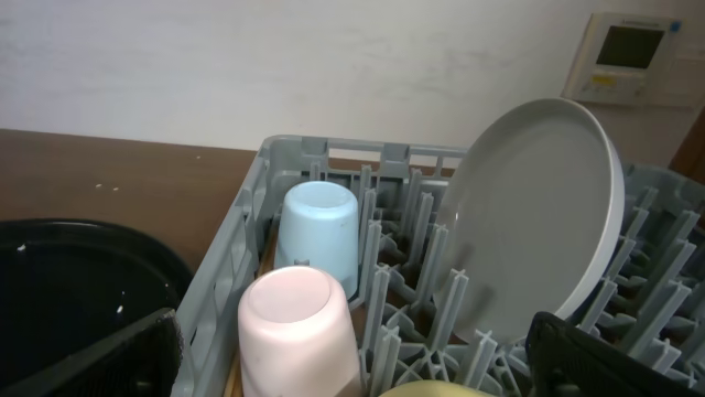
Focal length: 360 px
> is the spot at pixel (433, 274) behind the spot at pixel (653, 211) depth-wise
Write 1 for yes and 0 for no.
0
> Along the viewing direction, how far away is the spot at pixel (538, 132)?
265 millimetres
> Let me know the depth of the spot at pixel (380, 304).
246 millimetres
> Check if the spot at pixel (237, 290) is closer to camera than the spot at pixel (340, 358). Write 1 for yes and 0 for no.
0
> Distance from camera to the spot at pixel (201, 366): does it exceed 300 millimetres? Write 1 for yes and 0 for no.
0
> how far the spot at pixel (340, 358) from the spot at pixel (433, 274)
146 millimetres
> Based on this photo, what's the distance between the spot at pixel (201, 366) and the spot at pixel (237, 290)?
69 millimetres
